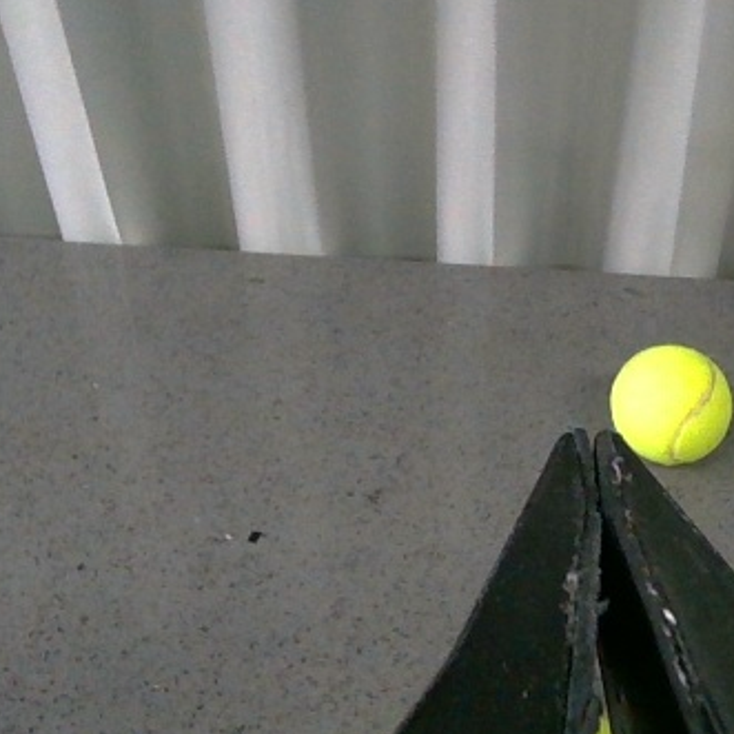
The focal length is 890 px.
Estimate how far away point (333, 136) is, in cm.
64.4
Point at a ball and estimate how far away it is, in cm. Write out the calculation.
Position in the image: (670, 400)
Endpoints: (628, 360), (714, 447)
Apparent span = √((714 − 628)² + (447 − 360)²) = 122 px
Actual span ≈ 6.5 cm
Distance = focal length × actual span ÷ apparent span = 890 × 6.5 ÷ 122 = 47.4 cm
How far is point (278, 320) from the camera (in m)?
0.611
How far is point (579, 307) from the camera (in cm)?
64.3
